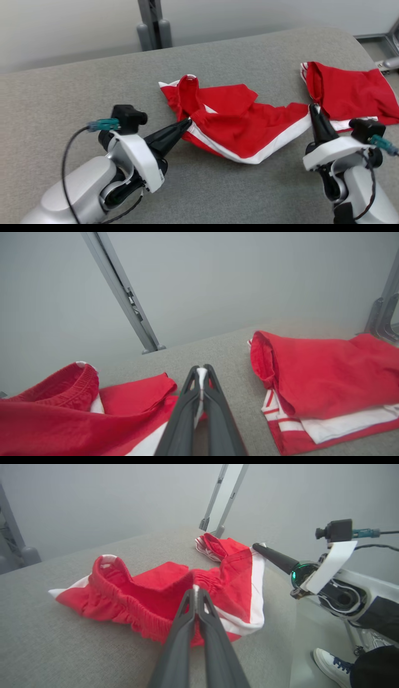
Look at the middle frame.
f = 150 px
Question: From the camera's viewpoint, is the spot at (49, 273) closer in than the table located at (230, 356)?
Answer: no

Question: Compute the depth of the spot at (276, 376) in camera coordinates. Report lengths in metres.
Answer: Maybe 0.18m.

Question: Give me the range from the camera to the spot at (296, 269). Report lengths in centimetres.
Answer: I'd estimate 54cm.

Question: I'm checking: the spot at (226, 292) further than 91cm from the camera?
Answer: no

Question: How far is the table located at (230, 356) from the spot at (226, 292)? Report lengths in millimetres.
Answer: It comes to 391mm.

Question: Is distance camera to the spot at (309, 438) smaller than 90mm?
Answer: no

